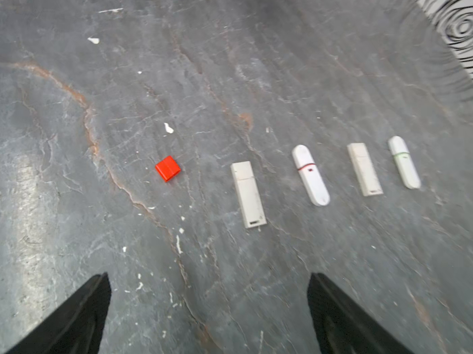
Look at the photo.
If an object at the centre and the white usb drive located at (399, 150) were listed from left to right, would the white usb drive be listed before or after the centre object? After.
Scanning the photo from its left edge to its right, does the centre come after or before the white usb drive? Before.
